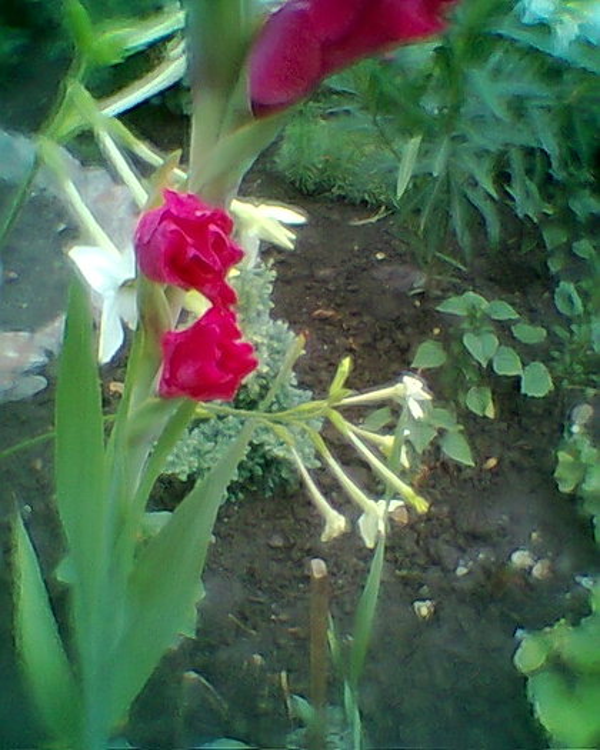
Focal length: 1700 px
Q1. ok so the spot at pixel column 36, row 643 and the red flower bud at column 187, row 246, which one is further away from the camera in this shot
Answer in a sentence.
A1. Comparing the spot at pixel column 36, row 643 with the red flower bud at column 187, row 246, the object at greater depth is the spot at pixel column 36, row 643.

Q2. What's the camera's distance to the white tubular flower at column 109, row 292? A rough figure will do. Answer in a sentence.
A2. The range from the camera to the white tubular flower at column 109, row 292 is 120 cm.

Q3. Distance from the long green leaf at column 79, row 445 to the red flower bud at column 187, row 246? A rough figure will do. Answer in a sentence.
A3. Between the red flower bud at column 187, row 246 and the long green leaf at column 79, row 445, the distance is 21 cm.

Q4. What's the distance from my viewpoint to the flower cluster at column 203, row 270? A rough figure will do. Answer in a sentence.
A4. Seen from the camera, the flower cluster at column 203, row 270 lies at a depth of 106 cm.

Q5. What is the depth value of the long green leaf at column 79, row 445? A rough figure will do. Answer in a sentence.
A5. The long green leaf at column 79, row 445 sits 118 cm from the camera.

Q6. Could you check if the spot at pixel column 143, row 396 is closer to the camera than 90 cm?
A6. No.

